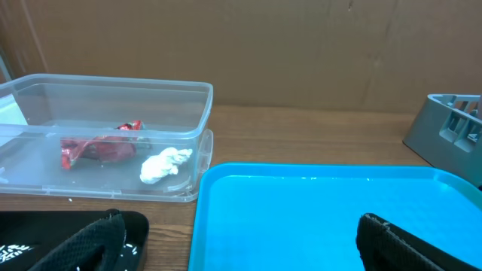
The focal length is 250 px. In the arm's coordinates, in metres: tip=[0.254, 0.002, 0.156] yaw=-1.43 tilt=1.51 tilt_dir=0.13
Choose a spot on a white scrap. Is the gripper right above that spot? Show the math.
White scrap: at (160, 165)
Where the gripper would land: below the image
Gap right in the image ≈ -0.094 m
Gap up in the image ≈ 0.181 m
Image right, in the arm's axes = (cos(yaw), sin(yaw)) = (cos(-1.43), sin(-1.43)) = (0.140, -0.990)
Image up, in the arm's axes = (-sin(yaw), cos(yaw)) = (0.990, 0.140)
Move = gap right × image right + gap up × image up = -0.094 × (0.140, -0.990) + 0.181 × (0.990, 0.140) = (0.166, 0.118) m
Goal = tip + move = (0.254, 0.002) + (0.166, 0.118) = (0.420, 0.120) m
Length of the move = √(0.166² + 0.118²) = 0.204 m
Lined up (within 0.02 m)? 0.204 ≥ 0.02, so no
